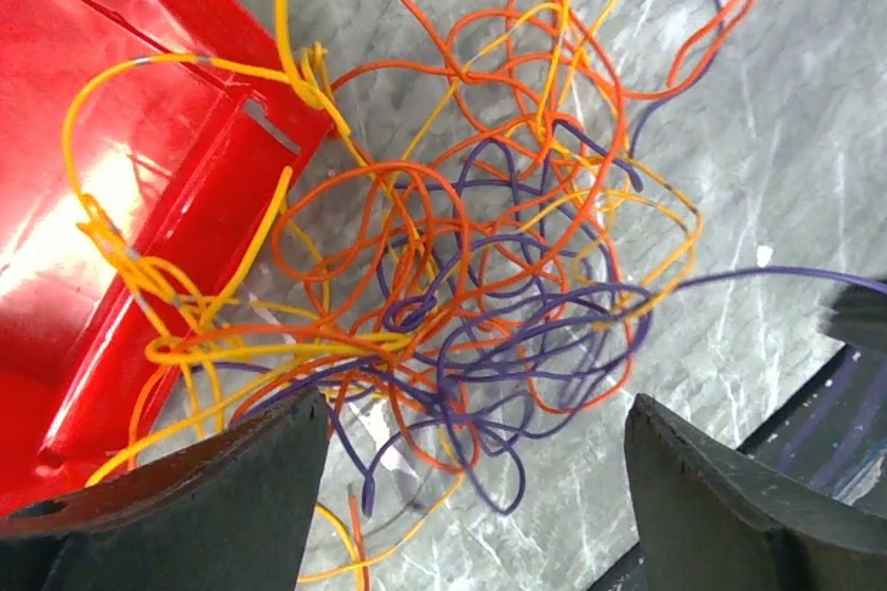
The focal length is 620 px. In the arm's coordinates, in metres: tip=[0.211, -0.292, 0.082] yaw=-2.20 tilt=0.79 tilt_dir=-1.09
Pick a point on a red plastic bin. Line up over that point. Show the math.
Red plastic bin: at (25, 332)
Spot straight below the gripper: (401, 342)
Gap right in the picture ~ -0.106 m
Gap up in the picture ~ 0.012 m
Picture right, in the arm's axes = (cos(yaw), sin(yaw)) = (cos(-2.20), sin(-2.20)) = (-0.589, -0.808)
Picture up, in the arm's axes = (-sin(yaw), cos(yaw)) = (0.808, -0.589)
Move = gap right * picture right + gap up * picture up = -0.106 * (-0.589, -0.808) + 0.012 * (0.808, -0.589) = (0.072, 0.079) m
Target = tip + move = (0.211, -0.292) + (0.072, 0.079) = (0.283, -0.213) m
Distance to move = sqrt(0.072**2 + 0.079**2) = 0.107 m
Lined up before the move (within 0.02 m)? 0.107 >= 0.02, so no
